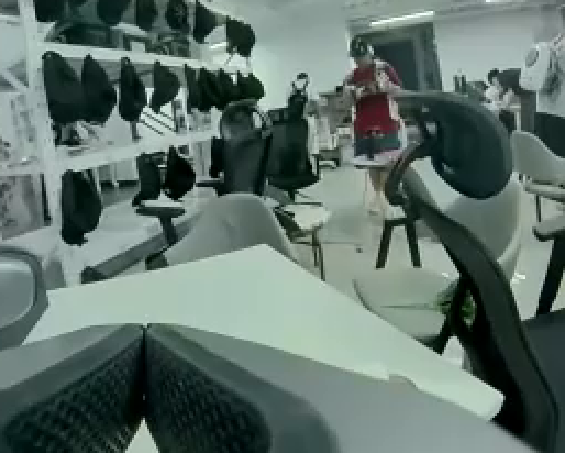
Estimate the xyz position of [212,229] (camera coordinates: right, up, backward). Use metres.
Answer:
(-0.272, -0.017, -1.322)

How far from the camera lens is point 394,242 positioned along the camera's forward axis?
2.79 metres

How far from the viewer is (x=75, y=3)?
0.91 meters

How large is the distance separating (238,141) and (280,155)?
2.30 m

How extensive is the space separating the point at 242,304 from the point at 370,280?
2.760 ft

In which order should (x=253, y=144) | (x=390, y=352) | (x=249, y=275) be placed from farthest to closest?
(x=253, y=144), (x=249, y=275), (x=390, y=352)

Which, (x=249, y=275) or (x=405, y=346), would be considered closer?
(x=405, y=346)

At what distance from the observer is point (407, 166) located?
65.6 centimetres

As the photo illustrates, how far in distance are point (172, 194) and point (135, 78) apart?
1.991ft

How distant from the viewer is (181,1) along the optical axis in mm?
1493

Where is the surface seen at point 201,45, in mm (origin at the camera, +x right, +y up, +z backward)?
(-444, 1129, -1855)

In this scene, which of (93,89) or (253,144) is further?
(253,144)

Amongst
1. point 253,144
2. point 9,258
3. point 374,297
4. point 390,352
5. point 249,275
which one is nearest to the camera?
point 9,258

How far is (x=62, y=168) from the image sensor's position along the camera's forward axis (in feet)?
3.06

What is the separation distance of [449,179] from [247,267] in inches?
17.49

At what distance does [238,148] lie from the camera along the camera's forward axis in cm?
131.0

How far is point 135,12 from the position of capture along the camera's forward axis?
48.00 inches

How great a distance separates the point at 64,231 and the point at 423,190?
3.344 ft

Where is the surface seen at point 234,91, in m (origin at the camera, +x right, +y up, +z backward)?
(-0.274, 0.867, -2.049)

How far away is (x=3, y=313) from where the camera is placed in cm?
8.6

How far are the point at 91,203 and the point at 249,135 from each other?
0.70 metres

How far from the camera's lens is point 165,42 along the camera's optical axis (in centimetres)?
173.3

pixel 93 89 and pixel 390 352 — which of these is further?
pixel 93 89
